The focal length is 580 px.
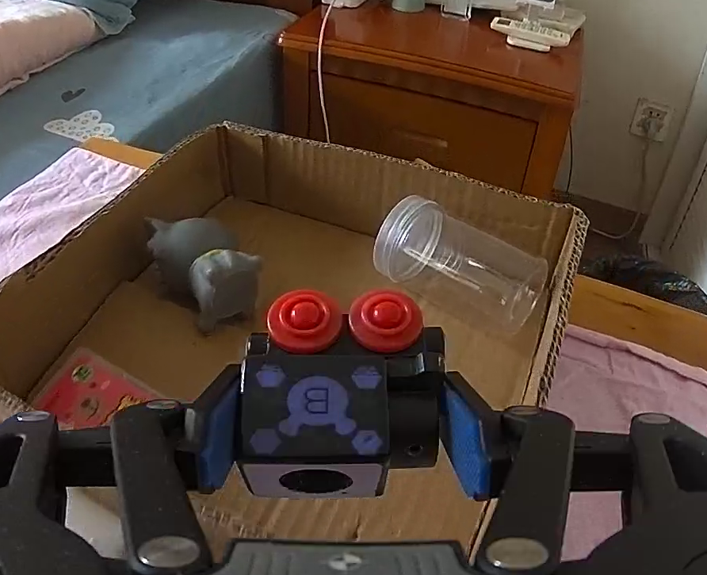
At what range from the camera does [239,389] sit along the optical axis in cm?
11.6

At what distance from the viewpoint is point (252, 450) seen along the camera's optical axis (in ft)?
0.359

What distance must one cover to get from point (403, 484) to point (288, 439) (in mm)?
164

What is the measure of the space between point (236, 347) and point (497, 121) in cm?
66.1

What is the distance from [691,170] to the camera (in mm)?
1115

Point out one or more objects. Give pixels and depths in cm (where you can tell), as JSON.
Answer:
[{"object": "wooden nightstand", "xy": [429, 90], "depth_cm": 84.3}, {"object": "pink card", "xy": [92, 395], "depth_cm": 27.3}, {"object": "clear plastic jar", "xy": [460, 264]}, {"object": "open cardboard box", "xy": [554, 324], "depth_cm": 25.4}]

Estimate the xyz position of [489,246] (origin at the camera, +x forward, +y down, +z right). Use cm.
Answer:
(32.1, -2.2, 7.5)

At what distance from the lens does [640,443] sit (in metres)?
0.081

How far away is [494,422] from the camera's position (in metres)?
0.100

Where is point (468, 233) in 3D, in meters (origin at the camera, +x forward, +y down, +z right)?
(0.323, -0.030, 0.064)

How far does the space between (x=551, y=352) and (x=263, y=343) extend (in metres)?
0.158

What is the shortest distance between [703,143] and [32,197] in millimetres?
1215

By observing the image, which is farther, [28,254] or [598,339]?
[28,254]

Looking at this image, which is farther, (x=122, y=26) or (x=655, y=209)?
(x=655, y=209)

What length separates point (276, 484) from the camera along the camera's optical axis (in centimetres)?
11.6

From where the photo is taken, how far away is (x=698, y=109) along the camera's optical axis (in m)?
1.038

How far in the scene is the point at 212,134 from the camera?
0.380 m
